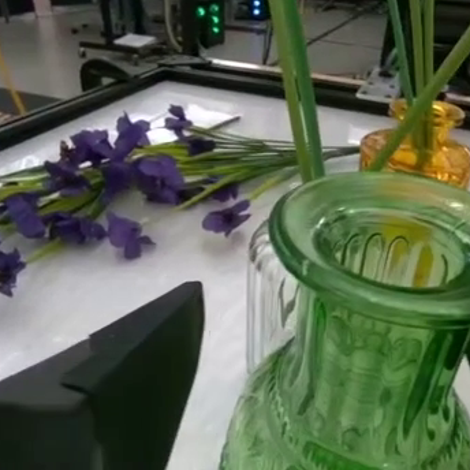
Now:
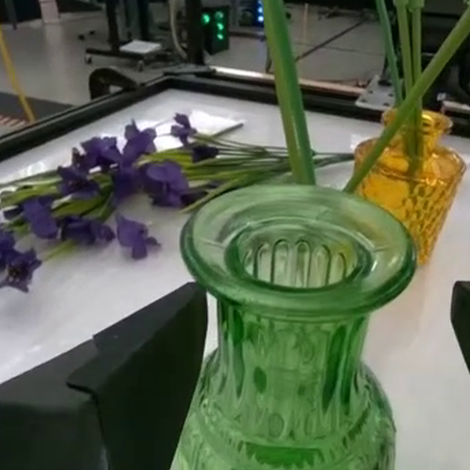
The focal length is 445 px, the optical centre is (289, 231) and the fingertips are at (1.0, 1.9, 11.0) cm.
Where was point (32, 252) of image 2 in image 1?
[15, 253]
